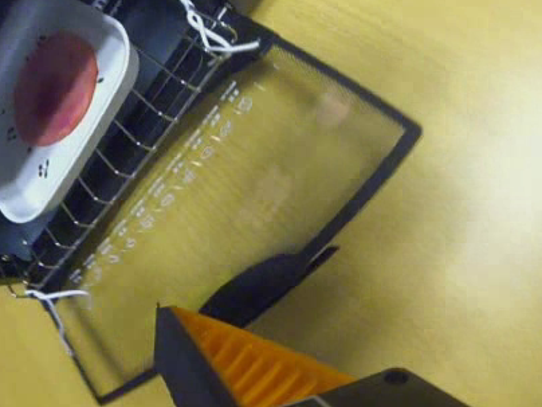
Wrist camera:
From where this photo was taken, how far away is the oven at (x=38, y=44)?
9.5 inches.
If I drew a straight line from pixel (x=192, y=79) to the oven at (x=38, y=44), how long would it be?
4.3 inches.
In this photo, does pixel (x=192, y=79) lie less than 20 inches from the point the shot was taken from?
Yes.
Tell me if pixel (x=28, y=143) is beyond 15 inches from the camera.
No.
How far is pixel (x=109, y=266) from where the picture was taken?
12.6 inches.
Is the distance from the camera to the rack at (x=138, y=144) greater than the distance to pixel (x=101, y=234)?
No.
